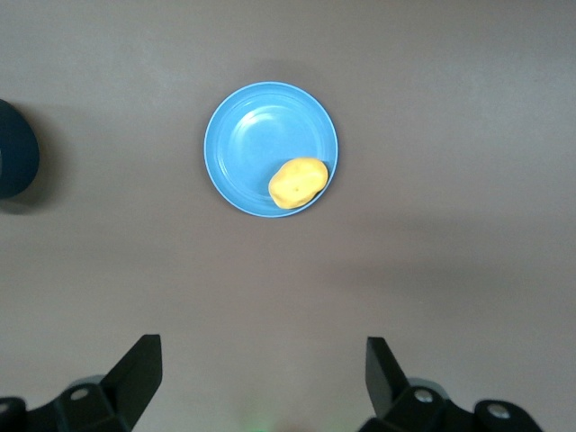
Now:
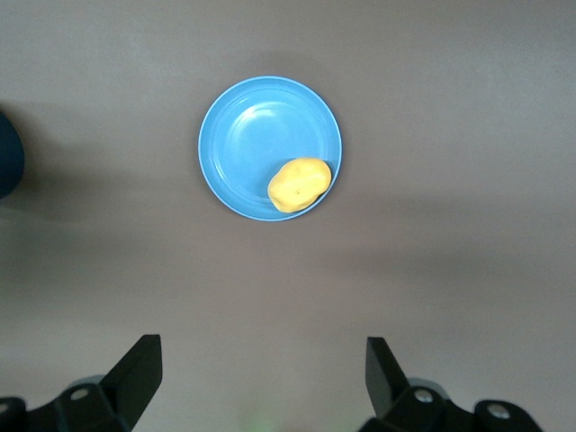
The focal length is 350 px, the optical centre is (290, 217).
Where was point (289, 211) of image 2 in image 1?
[288, 207]
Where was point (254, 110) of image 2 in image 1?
[256, 113]
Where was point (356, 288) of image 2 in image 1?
[352, 283]
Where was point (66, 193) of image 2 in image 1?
[77, 191]
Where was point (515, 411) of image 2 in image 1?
on the gripper
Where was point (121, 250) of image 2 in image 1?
[128, 245]
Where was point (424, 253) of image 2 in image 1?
[416, 249]
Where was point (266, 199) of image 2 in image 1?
[267, 197]
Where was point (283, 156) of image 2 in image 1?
[283, 156]
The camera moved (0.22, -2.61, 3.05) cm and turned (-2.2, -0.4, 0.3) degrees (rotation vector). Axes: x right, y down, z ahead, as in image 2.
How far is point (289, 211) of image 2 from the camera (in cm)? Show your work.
In image 1: (288, 207)
Lens distortion: small
With the camera's turn undone = (288, 207) rotated by (2.2, 0.4, -0.3) degrees = (290, 194)
Disparity in y = 194 - 211 = -17 px
Pixels from centre = 194 - 217 = -23 px
Depth = (focal length × move down - pixels from centre × move ahead) / disparity = (350 × (-2.61) - (-23) × 3.05) / (-17) = (-913.5 - (-70.15)) / (-17) = -843.35 / (-17) = 49.6 cm
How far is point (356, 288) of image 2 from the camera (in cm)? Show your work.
In image 1: (352, 283)
Lens distortion: small
With the camera's turn undone = (352, 283) rotated by (2.2, 0.4, -0.3) degrees = (354, 269)
Disparity in y = 269 - 288 = -19 px
Pixels from centre = 269 - 217 = 52 px
Depth = (focal length × move down - pixels from centre × move ahead) / disparity = (350 × (-2.61) - 52 × 3.05) / (-19) = (-913.5 - 158.6) / (-19) = -1072.1 / (-19) = 56.4 cm
